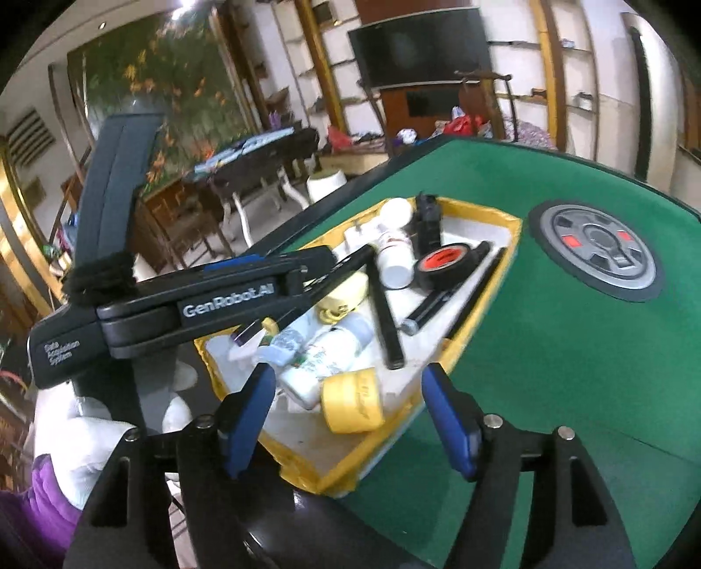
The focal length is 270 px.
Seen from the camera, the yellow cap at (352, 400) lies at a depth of 5.6 inches.
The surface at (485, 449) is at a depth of 2.5 inches.
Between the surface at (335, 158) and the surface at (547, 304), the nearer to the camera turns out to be the surface at (547, 304).
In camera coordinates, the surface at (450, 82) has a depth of 60.8 inches.
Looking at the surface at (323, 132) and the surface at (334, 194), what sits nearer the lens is the surface at (334, 194).
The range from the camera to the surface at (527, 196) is 13.4 inches.
